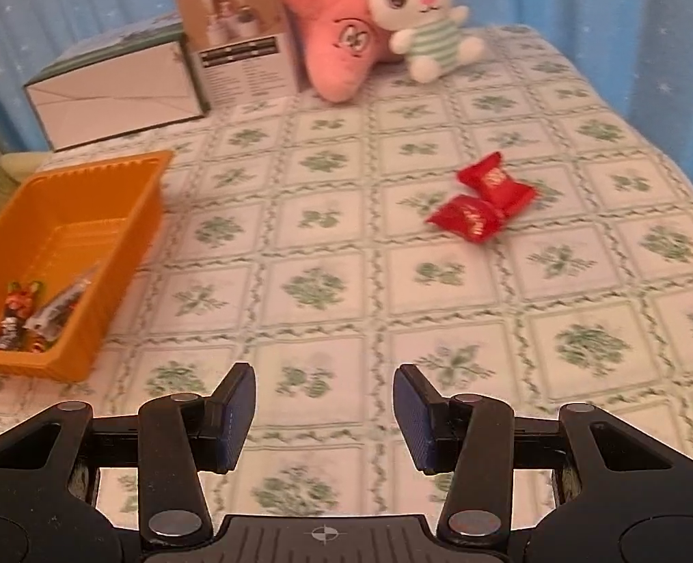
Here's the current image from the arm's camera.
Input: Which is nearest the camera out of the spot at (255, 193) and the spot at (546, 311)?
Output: the spot at (546, 311)
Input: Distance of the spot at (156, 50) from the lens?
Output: 59.9 cm
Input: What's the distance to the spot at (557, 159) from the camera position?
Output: 47.0 cm
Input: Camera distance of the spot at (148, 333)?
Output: 40.8 cm
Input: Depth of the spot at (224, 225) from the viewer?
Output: 49.2 cm
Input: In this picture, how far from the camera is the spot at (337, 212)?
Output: 47.2 cm
